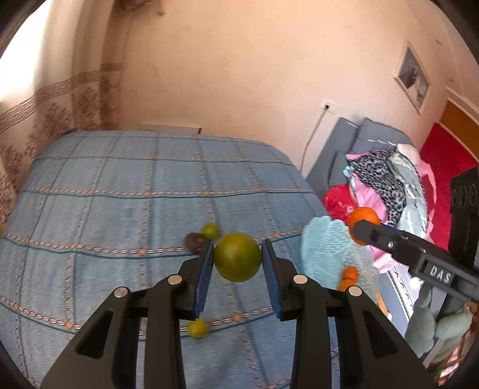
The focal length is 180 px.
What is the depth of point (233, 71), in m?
0.969
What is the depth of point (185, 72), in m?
0.902
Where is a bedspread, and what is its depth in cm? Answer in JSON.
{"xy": [107, 208], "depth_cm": 28.6}
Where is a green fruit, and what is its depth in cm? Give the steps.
Location: (236, 251)
Endpoints: (237, 232), (237, 282)
Size in pixels = 282 - 232 = 50 px
Physical size ≈ 3.4 cm
Depth = focal length × physical size / size in pixels = 180 × 3.4 / 50 = 12.2 cm
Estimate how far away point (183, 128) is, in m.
1.172
